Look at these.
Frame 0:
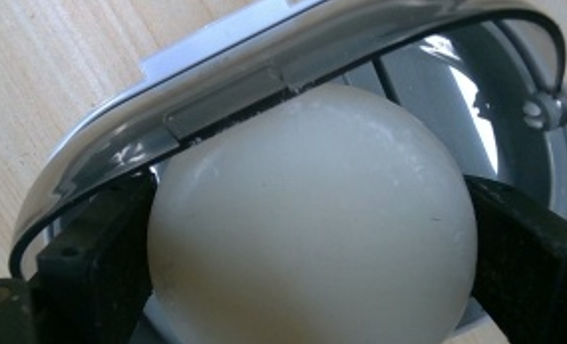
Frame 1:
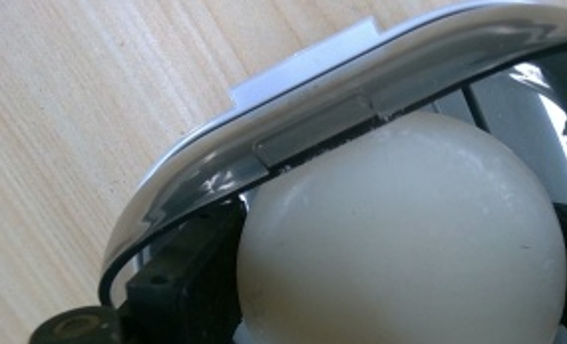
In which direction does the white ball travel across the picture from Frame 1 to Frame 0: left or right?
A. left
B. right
A. left
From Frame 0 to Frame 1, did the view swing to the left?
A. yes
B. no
A. yes
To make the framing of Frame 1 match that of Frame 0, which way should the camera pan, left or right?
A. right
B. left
A. right
